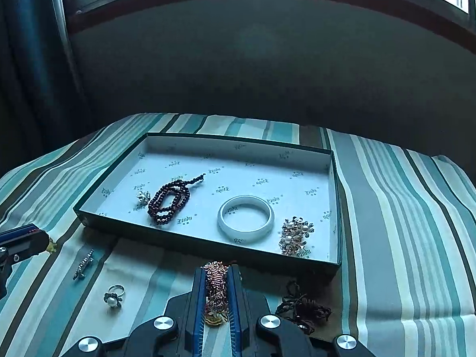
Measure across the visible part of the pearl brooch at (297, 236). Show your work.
Physical size: about 3.2 cm
Opposite edges: (280, 233), (307, 239)
Size in pixels = sqrt((307 - 280)^2 + (239 - 233)^2) = 28 px
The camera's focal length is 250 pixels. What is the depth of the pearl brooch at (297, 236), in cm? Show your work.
Depth = focal length * physical size / size in pixels = 250 * 3.2 / 28 = 28.6 cm
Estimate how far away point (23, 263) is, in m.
0.272
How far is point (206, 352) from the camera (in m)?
0.195
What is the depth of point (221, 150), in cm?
40.4
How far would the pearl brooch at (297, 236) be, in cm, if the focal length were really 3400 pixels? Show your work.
Depth = focal length * physical size / size in pixels = 3400 * 3.2 / 28 = 388.6 cm
